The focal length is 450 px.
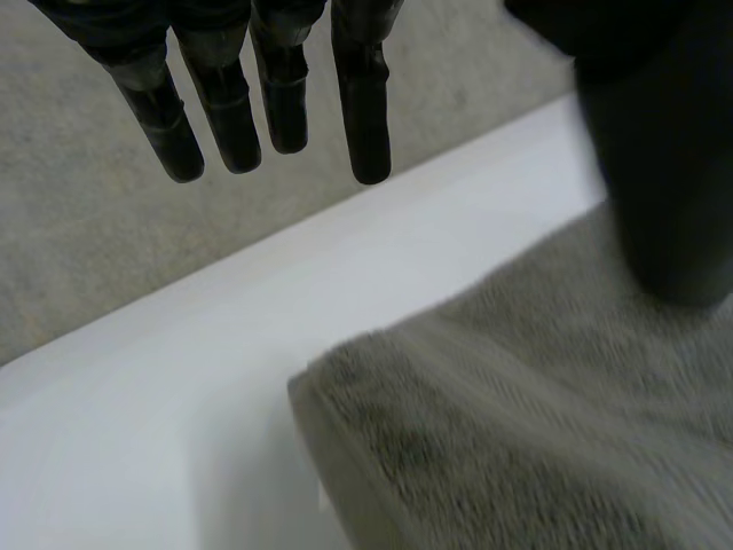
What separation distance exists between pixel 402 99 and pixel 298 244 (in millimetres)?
300

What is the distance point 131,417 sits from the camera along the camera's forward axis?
331 mm

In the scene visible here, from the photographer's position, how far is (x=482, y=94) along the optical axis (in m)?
0.750

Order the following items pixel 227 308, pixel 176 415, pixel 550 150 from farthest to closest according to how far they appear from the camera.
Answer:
pixel 550 150 → pixel 227 308 → pixel 176 415

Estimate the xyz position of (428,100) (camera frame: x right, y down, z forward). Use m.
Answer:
(0.097, -0.283, 0.709)

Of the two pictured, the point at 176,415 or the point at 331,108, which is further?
the point at 331,108

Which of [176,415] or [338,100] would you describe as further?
[338,100]

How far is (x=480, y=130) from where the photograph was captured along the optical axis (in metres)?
0.763

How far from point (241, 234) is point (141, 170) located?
147 mm

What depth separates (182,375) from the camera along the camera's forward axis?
1.178ft

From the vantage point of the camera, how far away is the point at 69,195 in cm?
52.9

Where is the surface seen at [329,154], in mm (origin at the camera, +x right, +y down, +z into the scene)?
(-56, -183, 659)

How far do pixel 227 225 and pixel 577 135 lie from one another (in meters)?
0.500

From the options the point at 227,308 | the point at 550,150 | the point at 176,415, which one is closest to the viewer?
the point at 176,415

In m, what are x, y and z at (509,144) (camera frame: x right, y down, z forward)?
(0.212, -0.201, 0.673)

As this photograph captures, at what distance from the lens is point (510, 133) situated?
72.5 centimetres

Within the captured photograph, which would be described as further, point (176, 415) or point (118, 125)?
point (118, 125)

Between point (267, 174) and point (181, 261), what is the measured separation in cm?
16.7

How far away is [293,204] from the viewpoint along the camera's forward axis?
65.3 cm

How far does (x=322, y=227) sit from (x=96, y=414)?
33.8 cm

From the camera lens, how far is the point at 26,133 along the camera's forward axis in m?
0.498

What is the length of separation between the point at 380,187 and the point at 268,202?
0.171 metres

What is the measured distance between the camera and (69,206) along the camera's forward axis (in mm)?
532
